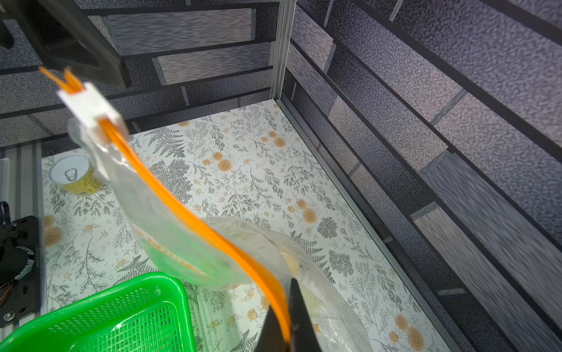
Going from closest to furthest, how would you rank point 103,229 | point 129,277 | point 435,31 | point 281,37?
point 435,31, point 129,277, point 103,229, point 281,37

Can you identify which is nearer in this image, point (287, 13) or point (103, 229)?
point (103, 229)

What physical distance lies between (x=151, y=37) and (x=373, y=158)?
64.1cm

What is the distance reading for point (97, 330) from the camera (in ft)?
1.21

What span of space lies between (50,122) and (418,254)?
3.333ft

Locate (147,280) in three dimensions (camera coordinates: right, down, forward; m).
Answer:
(-0.243, 0.171, 0.350)

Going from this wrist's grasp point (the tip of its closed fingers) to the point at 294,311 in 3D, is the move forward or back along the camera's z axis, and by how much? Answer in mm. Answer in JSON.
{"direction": "back", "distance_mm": 22}

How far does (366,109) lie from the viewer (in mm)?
507

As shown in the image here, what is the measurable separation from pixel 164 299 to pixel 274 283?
1.472 feet

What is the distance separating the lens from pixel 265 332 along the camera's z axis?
0.07 m

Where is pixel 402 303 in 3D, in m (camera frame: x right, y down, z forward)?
(0.302, 0.301, 0.502)

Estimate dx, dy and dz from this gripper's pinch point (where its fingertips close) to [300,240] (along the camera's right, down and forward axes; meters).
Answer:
(0.046, 0.110, 0.441)

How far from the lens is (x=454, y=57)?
332 millimetres

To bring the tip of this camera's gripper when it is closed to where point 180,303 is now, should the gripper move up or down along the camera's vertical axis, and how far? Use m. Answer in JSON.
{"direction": "down", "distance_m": 0.157}

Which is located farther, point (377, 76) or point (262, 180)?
point (262, 180)

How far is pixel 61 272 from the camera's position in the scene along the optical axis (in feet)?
1.34

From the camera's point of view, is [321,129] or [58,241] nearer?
[58,241]

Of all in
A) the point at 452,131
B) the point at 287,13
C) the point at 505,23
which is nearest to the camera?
the point at 505,23

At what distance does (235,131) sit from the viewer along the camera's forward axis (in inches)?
26.91

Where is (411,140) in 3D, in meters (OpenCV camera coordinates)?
(0.285, -0.077, 0.441)

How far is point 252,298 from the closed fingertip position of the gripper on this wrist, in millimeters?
416

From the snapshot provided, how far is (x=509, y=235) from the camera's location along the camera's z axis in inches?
13.83

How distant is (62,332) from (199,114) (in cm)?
61.3

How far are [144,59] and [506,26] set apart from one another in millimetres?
725

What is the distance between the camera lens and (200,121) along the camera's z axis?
0.68m

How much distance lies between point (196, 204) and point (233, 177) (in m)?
0.12

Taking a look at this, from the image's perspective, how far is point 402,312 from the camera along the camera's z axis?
0.49 meters
